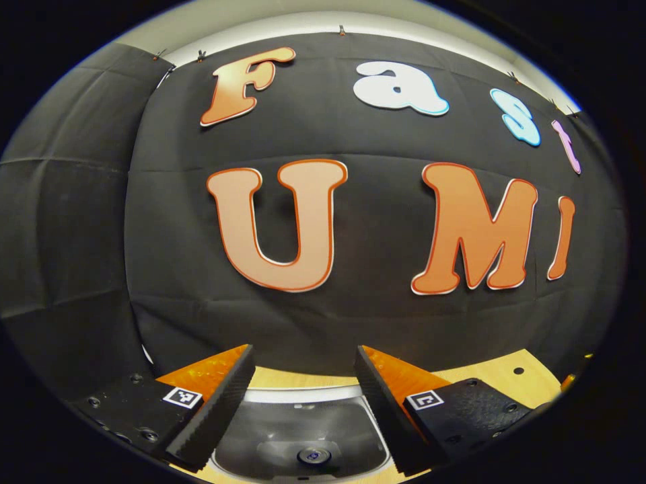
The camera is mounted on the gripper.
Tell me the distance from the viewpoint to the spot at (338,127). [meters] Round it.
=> Approx. 0.43 meters.
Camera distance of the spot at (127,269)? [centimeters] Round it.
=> Approx. 46 centimeters.
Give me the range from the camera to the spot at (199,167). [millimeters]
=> Approx. 492 millimeters.
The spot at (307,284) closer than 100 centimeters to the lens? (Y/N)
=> Y.
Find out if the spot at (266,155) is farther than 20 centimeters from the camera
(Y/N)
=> Y.
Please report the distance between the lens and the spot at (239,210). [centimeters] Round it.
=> Approx. 49 centimeters.
